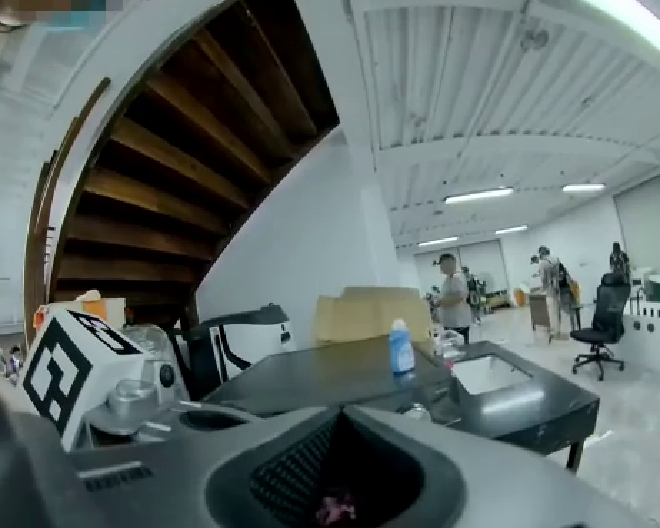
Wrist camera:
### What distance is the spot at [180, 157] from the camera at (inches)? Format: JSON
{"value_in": 41.0}

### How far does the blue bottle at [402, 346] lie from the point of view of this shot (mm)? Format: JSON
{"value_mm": 404}

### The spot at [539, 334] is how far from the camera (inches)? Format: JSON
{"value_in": 99.1}

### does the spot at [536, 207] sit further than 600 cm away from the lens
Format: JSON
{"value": false}

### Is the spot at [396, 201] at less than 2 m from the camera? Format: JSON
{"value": false}

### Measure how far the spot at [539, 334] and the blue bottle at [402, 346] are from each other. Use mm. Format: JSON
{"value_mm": 4053}

